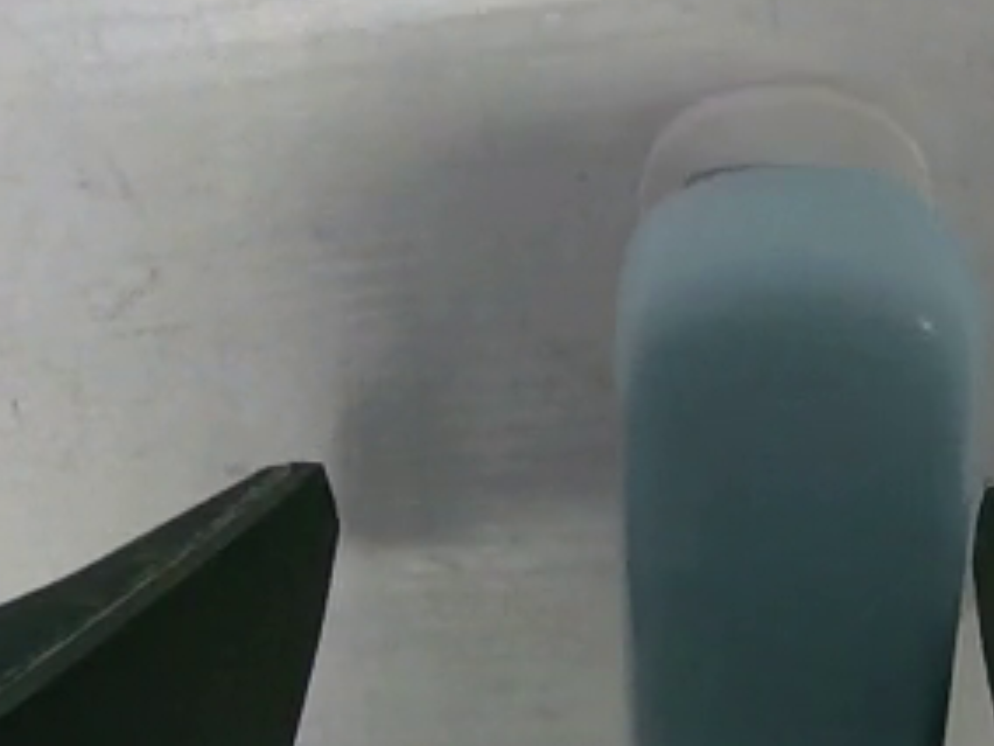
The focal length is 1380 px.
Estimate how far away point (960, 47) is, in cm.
14.0
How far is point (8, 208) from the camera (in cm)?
15.0
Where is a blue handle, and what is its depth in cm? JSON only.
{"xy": [796, 337], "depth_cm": 9.8}
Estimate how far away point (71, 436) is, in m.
0.159
